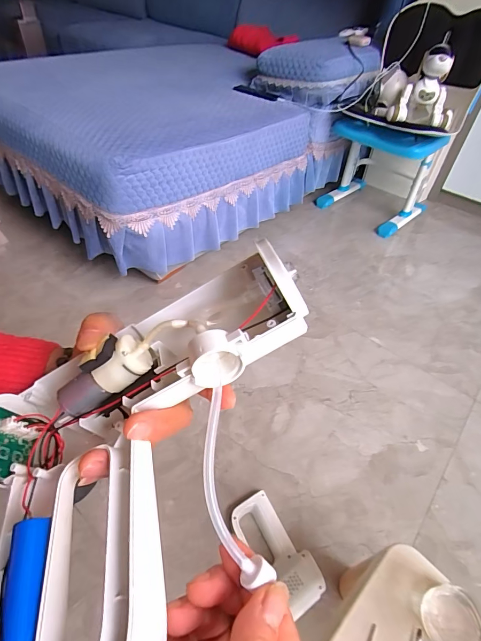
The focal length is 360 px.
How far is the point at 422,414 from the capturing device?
34.49 inches

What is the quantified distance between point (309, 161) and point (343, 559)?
4.240 ft

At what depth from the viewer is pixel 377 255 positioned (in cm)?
138.5

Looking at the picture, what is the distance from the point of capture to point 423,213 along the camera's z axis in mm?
1630

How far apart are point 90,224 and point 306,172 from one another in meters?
0.866

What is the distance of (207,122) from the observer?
1.034 meters

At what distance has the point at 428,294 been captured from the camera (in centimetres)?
122.6

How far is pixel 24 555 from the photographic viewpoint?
0.174 metres

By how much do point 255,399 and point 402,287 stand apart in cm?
72.2

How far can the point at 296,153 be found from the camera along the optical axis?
132.3 cm

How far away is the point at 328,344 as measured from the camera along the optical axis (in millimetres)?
1024

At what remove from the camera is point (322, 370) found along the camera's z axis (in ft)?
3.130

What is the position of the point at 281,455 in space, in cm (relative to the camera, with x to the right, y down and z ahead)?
(9.0, 29.4, 77.7)

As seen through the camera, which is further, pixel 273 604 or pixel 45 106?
pixel 45 106

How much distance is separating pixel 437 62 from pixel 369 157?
51.8 cm

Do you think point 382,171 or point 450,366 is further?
point 382,171

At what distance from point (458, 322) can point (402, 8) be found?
46.36 inches

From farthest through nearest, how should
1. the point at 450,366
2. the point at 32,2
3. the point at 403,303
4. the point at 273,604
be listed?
the point at 32,2, the point at 403,303, the point at 450,366, the point at 273,604

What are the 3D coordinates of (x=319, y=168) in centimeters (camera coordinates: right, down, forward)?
(33.1, -63.6, 148.7)

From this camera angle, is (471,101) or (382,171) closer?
(471,101)

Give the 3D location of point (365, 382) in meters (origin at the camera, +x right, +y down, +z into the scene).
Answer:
(0.326, 0.162, 0.933)

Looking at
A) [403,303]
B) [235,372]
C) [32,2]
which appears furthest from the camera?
[32,2]

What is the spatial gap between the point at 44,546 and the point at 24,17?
2.348 meters
